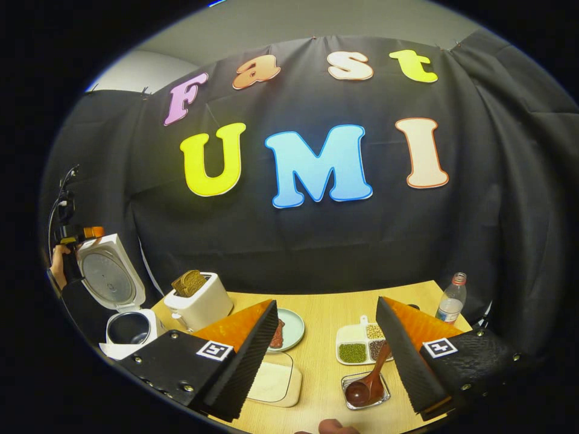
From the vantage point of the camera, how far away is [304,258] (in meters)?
0.667

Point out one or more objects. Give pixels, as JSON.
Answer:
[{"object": "dark reddish-brown wooden spoon", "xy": [370, 383]}]

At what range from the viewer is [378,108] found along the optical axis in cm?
54.9

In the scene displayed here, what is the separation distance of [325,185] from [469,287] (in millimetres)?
796

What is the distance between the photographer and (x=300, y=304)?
1.913 ft

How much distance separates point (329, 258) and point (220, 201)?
0.468m

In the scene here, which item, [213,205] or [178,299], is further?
[213,205]

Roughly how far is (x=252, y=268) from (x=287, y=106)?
71.3 cm

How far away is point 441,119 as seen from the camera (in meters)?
0.484

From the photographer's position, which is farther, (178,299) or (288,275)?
(288,275)

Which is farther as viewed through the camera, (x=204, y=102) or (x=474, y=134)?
(x=204, y=102)

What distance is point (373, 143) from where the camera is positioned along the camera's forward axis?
567 mm

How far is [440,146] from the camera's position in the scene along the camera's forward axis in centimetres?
50.2

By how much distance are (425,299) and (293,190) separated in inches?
23.87

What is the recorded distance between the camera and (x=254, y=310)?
122mm

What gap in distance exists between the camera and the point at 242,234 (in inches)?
27.86

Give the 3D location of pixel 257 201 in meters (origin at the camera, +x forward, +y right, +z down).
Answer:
(0.678, -0.114, -0.061)

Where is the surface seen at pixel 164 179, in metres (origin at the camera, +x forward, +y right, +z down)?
(0.701, -0.559, -0.184)
